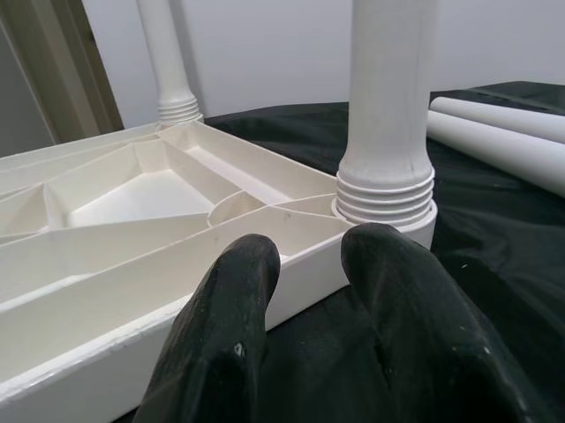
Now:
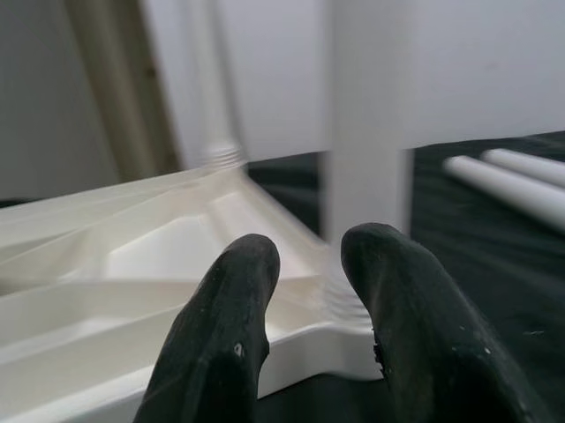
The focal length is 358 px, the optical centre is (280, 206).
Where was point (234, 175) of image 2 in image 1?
[197, 129]
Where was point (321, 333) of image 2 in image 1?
hidden
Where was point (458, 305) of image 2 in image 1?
on the gripper
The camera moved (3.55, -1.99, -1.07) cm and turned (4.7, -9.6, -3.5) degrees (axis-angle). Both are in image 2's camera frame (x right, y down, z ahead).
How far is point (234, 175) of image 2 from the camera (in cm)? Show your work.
In image 1: (197, 129)
Lens distortion: small
Without the rotation = (197, 129) rotated by (-4.7, 9.6, 3.5) degrees = (263, 158)
Disparity in x = 263 - 234 = 29 px
Pixels from centre = 263 - 280 = -17 px
Depth = (focal length * move right - pixels from centre * move ahead) / disparity = (358 * 3.55 - (-17) * (-1.07)) / 29 = (1270.9 - 18.19) / 29 = 1252.71 / 29 = 43.2 cm
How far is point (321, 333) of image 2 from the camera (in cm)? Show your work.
In image 1: hidden, so can't triangulate
Depth by eye: about 17.0 cm
